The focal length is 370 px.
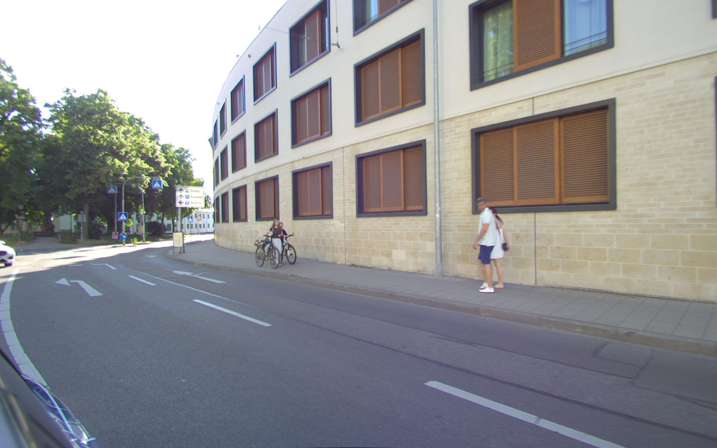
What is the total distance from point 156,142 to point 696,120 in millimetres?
56846

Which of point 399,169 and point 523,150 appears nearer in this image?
point 523,150

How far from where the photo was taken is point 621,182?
6967 mm

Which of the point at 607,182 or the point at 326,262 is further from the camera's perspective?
the point at 326,262

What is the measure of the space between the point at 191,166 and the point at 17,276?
61.9 metres

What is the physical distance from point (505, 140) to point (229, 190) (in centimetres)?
1927

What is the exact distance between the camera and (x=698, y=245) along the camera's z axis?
20.3 ft

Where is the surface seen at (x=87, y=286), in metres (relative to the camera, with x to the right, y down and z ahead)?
(-7.56, 1.75, 10.61)

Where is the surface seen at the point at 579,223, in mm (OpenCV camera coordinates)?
(4587, 16, 7534)

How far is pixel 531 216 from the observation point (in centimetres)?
822

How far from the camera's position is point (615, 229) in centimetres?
708

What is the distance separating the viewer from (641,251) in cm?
676

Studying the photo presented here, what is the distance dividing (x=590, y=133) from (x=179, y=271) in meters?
14.0

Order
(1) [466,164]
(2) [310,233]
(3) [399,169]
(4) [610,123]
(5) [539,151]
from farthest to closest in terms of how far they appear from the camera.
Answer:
(2) [310,233]
(3) [399,169]
(1) [466,164]
(5) [539,151]
(4) [610,123]

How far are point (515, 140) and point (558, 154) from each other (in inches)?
41.3

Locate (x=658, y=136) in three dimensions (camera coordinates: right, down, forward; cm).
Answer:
(539, -148, 657)

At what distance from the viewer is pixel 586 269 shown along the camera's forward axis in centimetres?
746

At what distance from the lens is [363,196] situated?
12.6m

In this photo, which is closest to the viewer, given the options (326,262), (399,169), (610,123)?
(610,123)

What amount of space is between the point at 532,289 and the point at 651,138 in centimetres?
347

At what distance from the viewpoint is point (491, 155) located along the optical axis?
912 centimetres

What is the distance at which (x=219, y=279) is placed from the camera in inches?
466

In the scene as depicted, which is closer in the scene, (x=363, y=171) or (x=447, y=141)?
(x=447, y=141)
